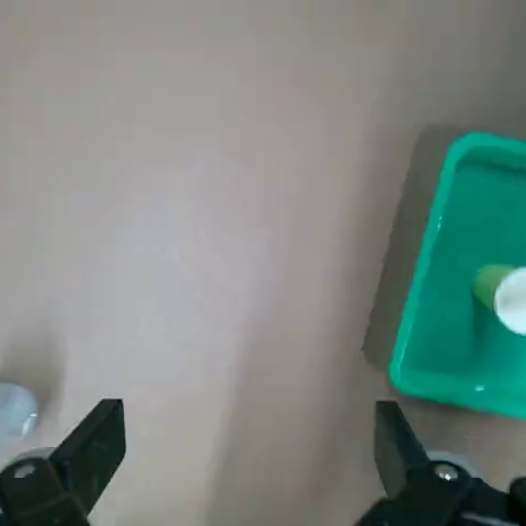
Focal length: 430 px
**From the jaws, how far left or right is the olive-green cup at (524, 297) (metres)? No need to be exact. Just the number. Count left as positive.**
-0.27

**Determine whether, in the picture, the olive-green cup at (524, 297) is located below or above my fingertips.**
above

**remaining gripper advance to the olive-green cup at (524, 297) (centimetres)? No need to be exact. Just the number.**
30

